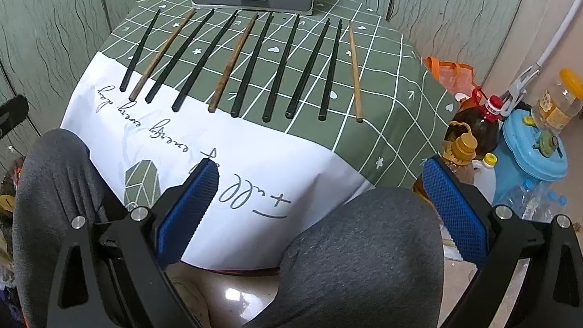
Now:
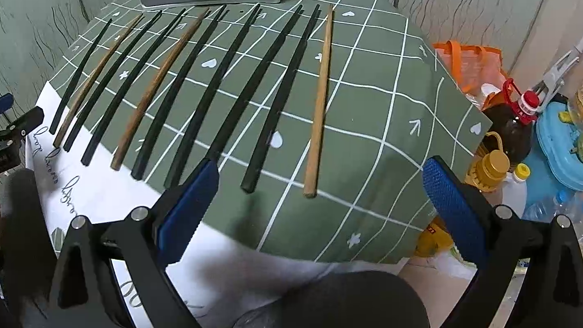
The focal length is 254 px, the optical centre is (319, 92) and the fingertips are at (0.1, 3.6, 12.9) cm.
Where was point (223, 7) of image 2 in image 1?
[269, 13]
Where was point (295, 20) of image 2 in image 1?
[326, 28]
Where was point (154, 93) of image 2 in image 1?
[233, 65]
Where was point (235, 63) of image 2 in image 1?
[293, 51]
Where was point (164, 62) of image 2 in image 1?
[236, 46]
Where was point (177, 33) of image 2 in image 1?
[236, 27]
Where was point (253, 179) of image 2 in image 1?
[324, 113]
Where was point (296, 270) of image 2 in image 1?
[348, 176]
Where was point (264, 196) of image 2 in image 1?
[332, 122]
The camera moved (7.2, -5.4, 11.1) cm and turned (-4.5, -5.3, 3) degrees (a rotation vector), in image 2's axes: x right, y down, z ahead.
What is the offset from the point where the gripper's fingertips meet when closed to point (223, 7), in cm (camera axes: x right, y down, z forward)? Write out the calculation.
Match in image 1: (269, 13)
Lens distortion: too large to triangulate
Depth: about 29.6 cm
Right of the camera: about -12.3 cm
Down from the camera: about -10.8 cm
From the fingertips = (right, down, depth) - fingertips = (-12.3, -10.8, 29.6) - (0.1, 3.6, 12.9) = (-12.4, -14.4, 16.7) cm
Between the fingers? no
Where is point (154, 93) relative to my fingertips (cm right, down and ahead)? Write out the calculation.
Match in image 1: (233, 65)
Lens distortion: too large to triangulate
Depth: about 19.8 cm
Right of the camera: about -15.2 cm
Down from the camera: about 0.2 cm
From the fingertips = (right, down, depth) - fingertips = (-15.2, 0.2, 19.8) - (0.1, 3.6, 12.9) = (-15.3, -3.4, 6.9) cm
Between the fingers? no
